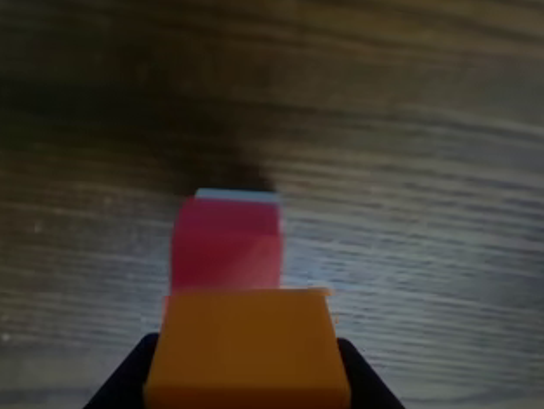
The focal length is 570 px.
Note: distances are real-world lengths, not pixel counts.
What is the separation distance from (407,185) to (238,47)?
0.07 meters

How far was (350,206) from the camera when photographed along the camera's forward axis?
18.3cm

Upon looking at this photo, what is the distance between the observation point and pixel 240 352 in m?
0.08

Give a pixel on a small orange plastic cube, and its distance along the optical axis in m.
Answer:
(247, 382), 0.073 m

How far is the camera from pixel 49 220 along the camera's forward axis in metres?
0.18

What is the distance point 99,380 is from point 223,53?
0.367ft

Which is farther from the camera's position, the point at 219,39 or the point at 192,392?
the point at 219,39

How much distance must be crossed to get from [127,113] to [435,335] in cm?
12.6

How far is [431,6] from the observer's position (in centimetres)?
16.6

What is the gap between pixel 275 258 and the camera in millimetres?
132

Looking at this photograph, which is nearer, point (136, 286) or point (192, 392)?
point (192, 392)

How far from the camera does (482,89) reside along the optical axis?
17.4cm

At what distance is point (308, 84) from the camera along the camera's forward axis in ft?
0.56

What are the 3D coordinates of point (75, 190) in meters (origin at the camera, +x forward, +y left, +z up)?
(0.177, 0.063, 0.004)

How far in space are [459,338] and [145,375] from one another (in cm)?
13.9

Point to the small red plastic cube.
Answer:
(226, 242)

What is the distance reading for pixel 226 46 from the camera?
0.17 metres

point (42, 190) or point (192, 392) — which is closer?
point (192, 392)

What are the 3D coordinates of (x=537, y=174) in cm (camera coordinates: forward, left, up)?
(18.3, -8.4, 1.0)
